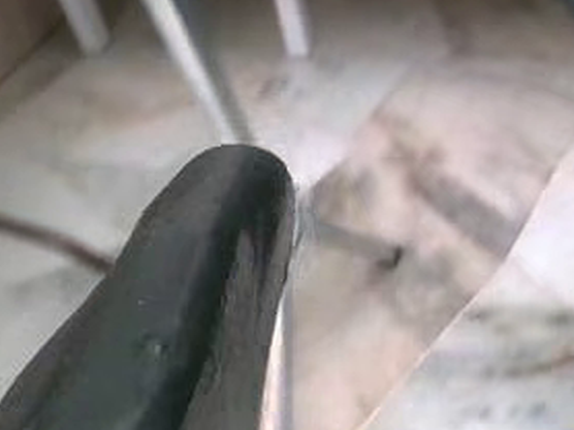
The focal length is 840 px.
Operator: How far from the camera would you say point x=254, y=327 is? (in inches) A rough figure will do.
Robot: It's roughly 3 inches from the lens.
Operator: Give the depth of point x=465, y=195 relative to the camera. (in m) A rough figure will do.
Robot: The camera is 1.15 metres from point x=465, y=195.
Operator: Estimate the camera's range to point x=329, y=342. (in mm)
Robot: 1031 millimetres from the camera.
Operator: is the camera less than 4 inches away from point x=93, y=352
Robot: Yes.
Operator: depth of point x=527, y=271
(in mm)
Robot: Estimated at 1037 millimetres.
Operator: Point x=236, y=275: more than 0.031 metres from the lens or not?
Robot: Yes.
